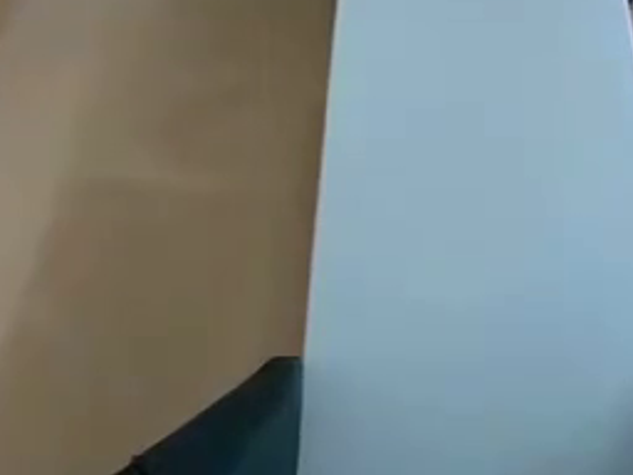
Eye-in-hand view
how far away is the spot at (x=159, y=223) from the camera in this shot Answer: The camera is 18.0 cm from the spot at (x=159, y=223).
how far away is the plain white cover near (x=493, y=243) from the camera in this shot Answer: The camera is 11.1 cm from the plain white cover near (x=493, y=243).
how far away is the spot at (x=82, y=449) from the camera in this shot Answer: The camera is 15.6 cm from the spot at (x=82, y=449).
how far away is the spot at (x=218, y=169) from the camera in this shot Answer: The camera is 18.5 cm from the spot at (x=218, y=169).
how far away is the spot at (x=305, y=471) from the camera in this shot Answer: The camera is 9.3 cm from the spot at (x=305, y=471).
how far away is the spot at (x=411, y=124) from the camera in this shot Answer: The camera is 12.3 cm from the spot at (x=411, y=124).
